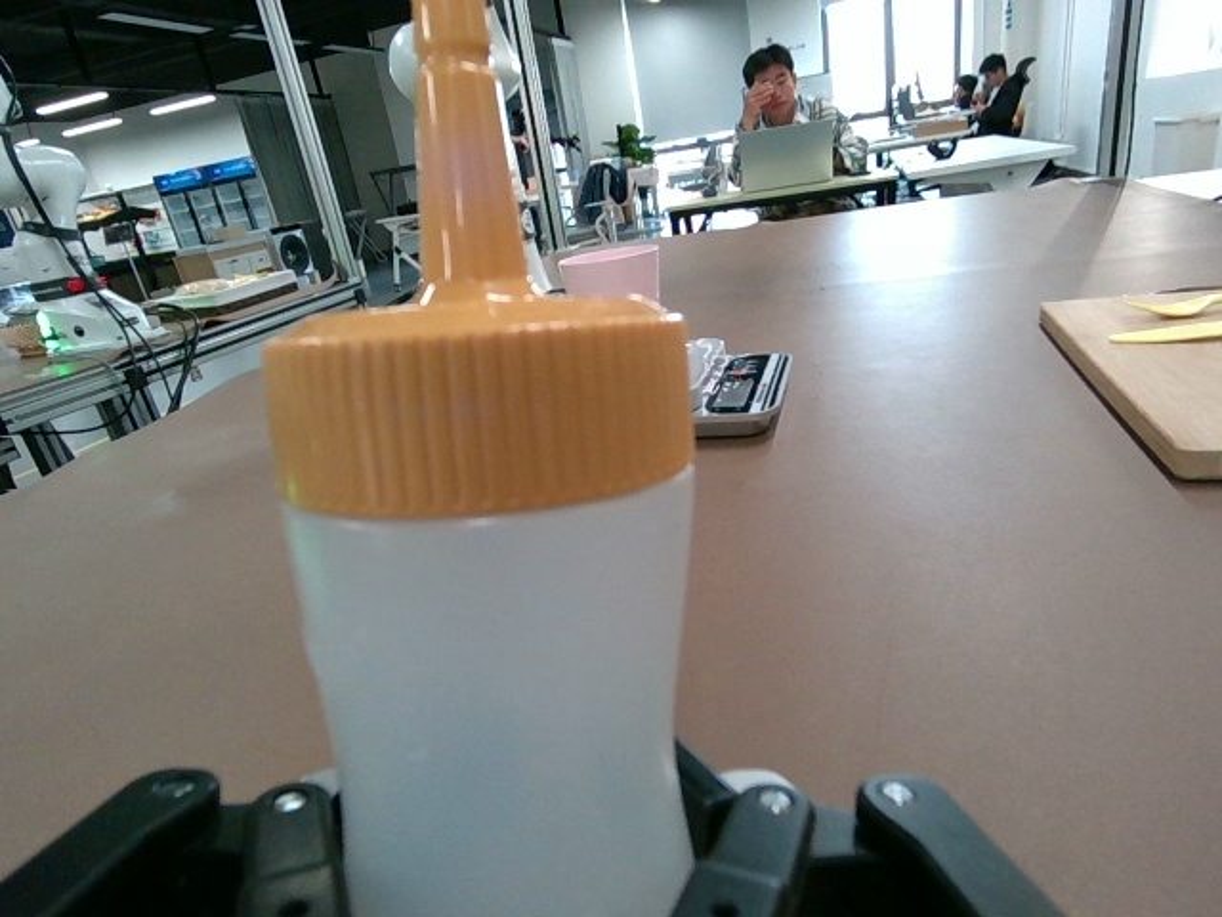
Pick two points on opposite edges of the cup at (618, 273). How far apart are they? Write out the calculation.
Actual size ≈ 7.3 cm
Opposite edges: (560, 273), (659, 273)
Apparent size = 659 − 560 = 99 px
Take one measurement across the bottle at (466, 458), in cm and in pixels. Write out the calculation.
Actual size ≈ 4.6 cm
Opposite edges: (275, 458), (690, 458)
Apparent size = 690 − 275 = 415 px
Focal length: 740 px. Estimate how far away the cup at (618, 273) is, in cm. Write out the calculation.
Distance = focal length × actual size / apparent size = 740 × 7.3 / 99 = 54.6 cm
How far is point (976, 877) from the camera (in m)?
0.086
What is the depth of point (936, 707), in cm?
25.1
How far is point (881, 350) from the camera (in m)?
0.640
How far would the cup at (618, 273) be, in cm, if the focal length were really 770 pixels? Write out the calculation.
Distance = focal length × actual size / apparent size = 770 × 7.3 / 99 = 56.8 cm
